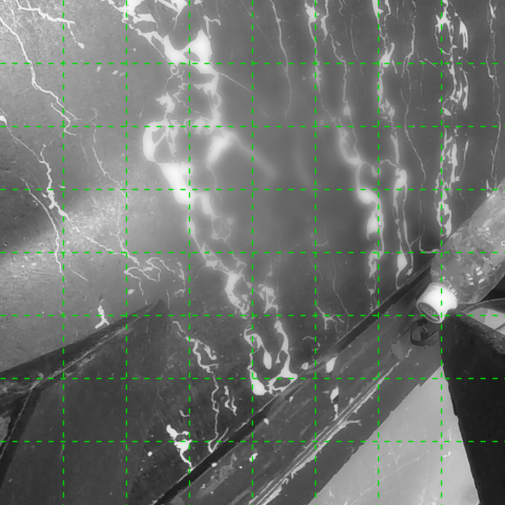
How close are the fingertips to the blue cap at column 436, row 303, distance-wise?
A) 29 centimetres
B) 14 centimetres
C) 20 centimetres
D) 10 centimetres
A
